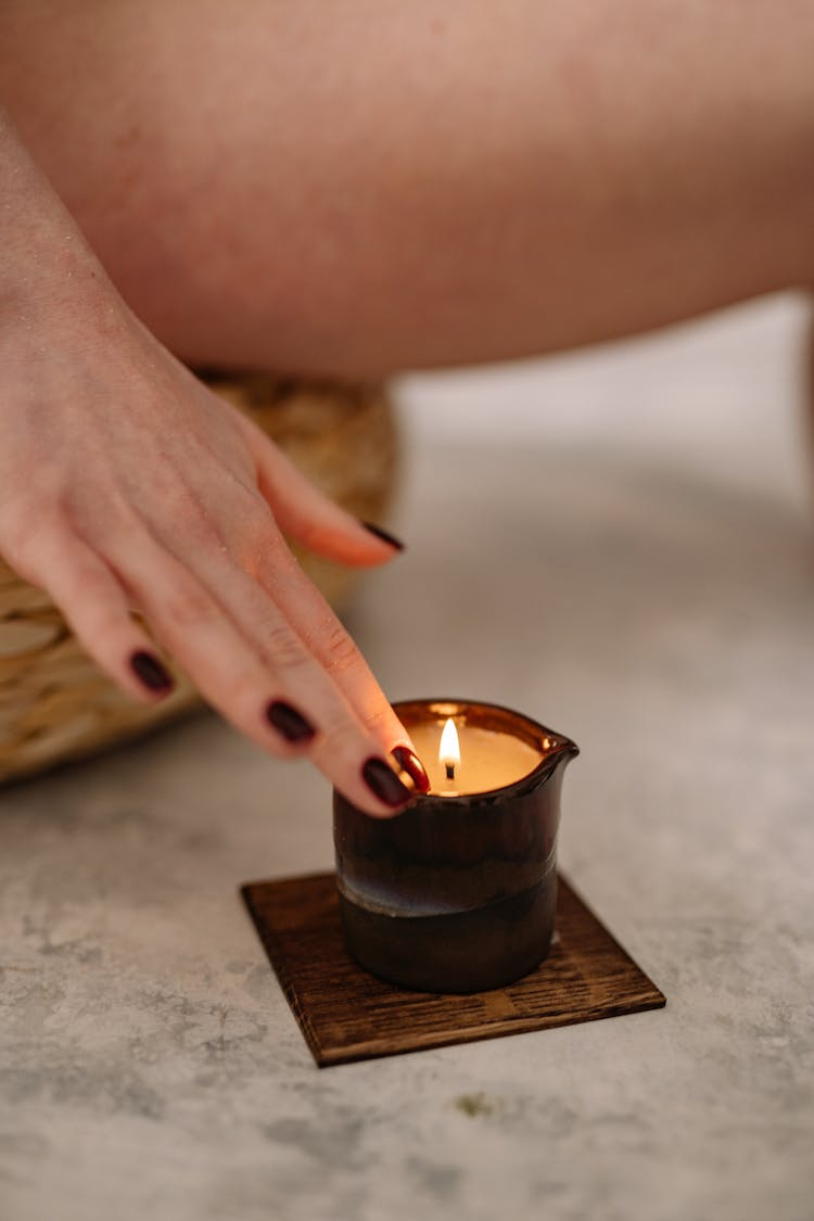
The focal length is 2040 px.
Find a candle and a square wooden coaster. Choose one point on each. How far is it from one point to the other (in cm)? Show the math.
Candle: pixel (459, 853), depth ≈ 53.1 cm
Square wooden coaster: pixel (431, 1019), depth ≈ 54.2 cm
Offset in the image plane ≈ 4.6 cm
Depth offset = 54.2 − 53.1 = 1.1 cm
Total distance = √(offset in the image plane² + depth offset²) = √(4.6² + 1.1²) = 4.7 cm
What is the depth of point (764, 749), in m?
0.71
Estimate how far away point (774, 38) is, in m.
0.67
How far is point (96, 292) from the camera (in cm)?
55.8
